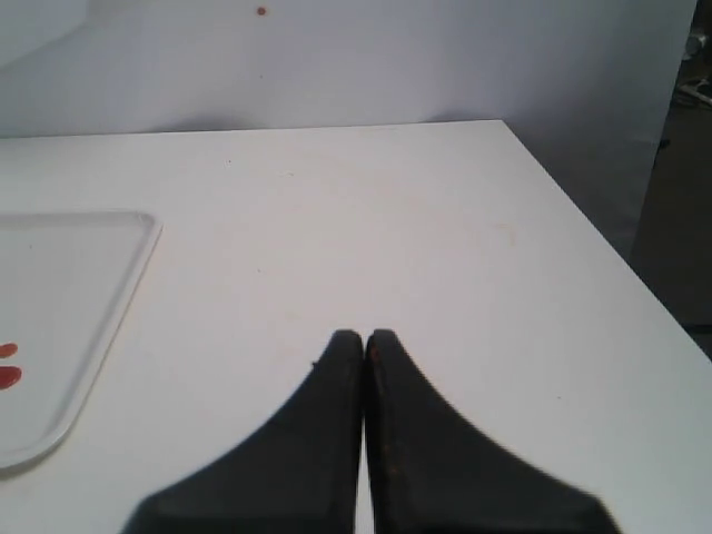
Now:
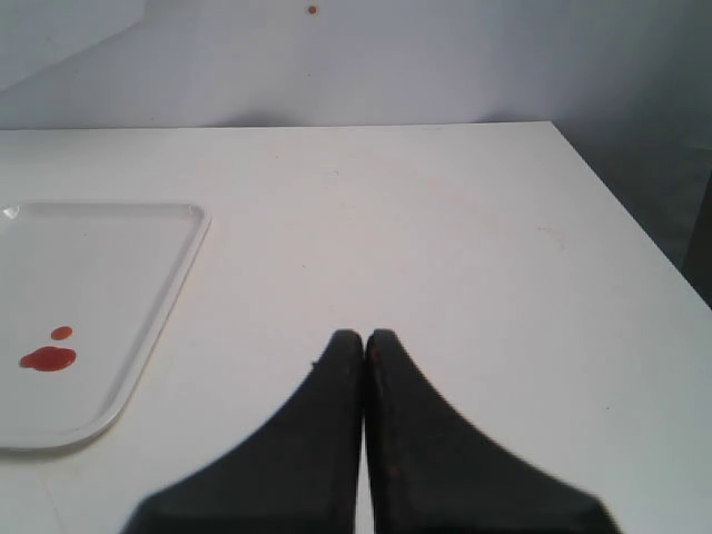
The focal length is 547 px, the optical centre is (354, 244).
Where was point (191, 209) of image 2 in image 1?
[141, 217]
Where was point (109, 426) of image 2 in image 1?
[58, 444]
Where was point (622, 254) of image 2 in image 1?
[570, 246]
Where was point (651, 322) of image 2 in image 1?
[598, 311]
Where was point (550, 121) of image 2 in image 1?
[500, 120]
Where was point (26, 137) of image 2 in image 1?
out of view
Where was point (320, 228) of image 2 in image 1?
[276, 231]
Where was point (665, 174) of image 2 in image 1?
[611, 167]
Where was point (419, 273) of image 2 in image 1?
[375, 272]
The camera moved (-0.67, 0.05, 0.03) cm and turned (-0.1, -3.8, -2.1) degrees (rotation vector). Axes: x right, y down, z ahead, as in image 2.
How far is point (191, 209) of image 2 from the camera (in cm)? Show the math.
Same point in image 1: (141, 217)
Lens distortion: small
Corrected for the turn = (141, 217) rotated by (0.1, 3.8, 2.1) degrees = (183, 210)
Parallax in x = 183 − 191 = -8 px, too small to triangulate
Estimated depth ≈ 51.4 cm
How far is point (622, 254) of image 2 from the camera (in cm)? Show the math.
Same point in image 1: (570, 246)
Lens distortion: small
Corrected for the turn = (570, 246) rotated by (0.1, 3.8, 2.1) degrees = (613, 254)
Parallax in x = 613 − 622 = -9 px, too small to triangulate
Estimated depth ≈ 46.3 cm
